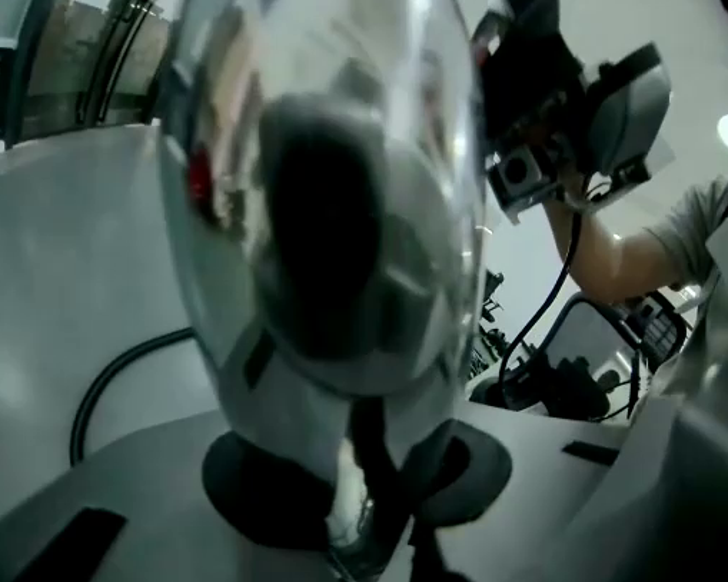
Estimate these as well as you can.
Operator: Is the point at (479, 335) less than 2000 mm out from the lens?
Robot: no
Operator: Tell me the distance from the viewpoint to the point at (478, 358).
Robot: I'd estimate 262.3 cm.
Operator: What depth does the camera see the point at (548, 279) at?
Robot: I'd estimate 360.2 cm.
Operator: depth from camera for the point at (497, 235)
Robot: I'd say 497.6 cm.
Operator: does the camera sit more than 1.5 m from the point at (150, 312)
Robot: no
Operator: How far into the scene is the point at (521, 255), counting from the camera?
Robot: 425.3 cm from the camera.
